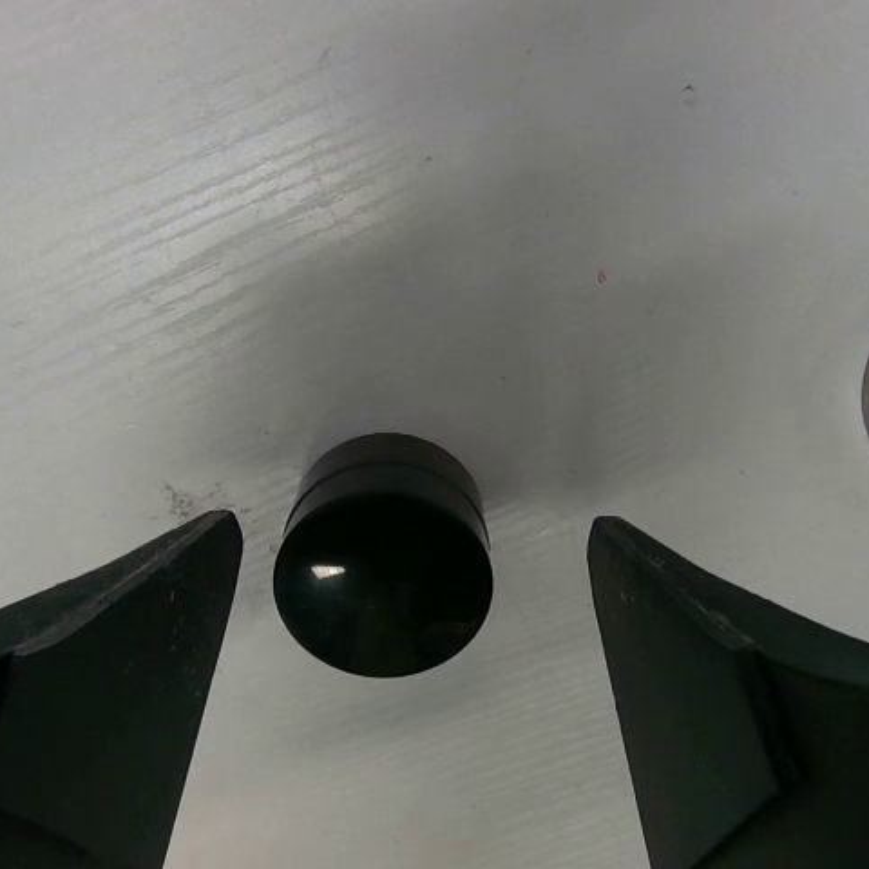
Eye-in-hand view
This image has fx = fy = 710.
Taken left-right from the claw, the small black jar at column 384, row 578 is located 0.5 cm left.
